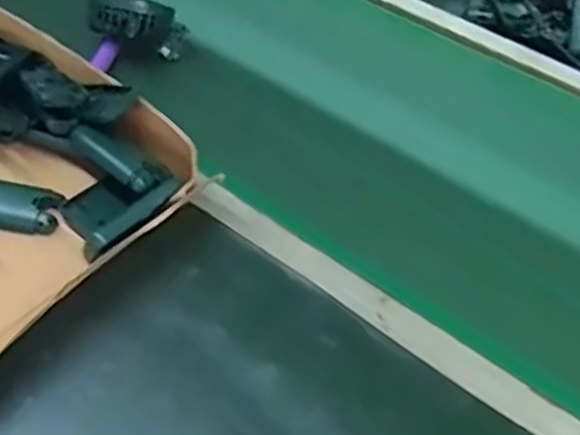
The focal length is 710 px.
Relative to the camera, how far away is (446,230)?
0.915 m

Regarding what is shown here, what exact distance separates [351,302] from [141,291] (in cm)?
16.0

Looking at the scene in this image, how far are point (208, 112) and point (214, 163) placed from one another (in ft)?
0.204

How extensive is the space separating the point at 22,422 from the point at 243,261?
19.5 cm

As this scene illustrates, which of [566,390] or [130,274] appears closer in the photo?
[130,274]

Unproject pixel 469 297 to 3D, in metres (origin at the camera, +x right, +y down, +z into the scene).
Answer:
(0.230, 0.103, 0.932)

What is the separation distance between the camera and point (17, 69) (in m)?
0.605

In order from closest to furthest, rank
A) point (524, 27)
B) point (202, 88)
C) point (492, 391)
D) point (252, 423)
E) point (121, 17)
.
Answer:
point (252, 423) → point (492, 391) → point (121, 17) → point (202, 88) → point (524, 27)

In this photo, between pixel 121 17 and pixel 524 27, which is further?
pixel 524 27

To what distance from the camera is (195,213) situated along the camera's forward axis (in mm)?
578

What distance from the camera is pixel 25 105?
0.603 m

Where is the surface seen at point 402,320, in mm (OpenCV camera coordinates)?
(85, 78, 547)

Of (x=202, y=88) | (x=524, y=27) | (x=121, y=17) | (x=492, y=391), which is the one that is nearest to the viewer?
(x=492, y=391)

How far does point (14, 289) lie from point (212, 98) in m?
0.365

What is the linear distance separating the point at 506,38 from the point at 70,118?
542mm

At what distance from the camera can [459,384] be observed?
509mm

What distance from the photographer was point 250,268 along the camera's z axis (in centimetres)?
54.3

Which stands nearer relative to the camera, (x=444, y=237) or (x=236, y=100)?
(x=236, y=100)

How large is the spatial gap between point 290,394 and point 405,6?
565 millimetres

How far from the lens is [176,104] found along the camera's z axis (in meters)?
0.785

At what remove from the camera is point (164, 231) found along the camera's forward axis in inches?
22.41

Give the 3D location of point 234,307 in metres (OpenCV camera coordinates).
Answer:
(-0.042, 0.066, 0.521)

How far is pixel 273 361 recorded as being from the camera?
1.632ft
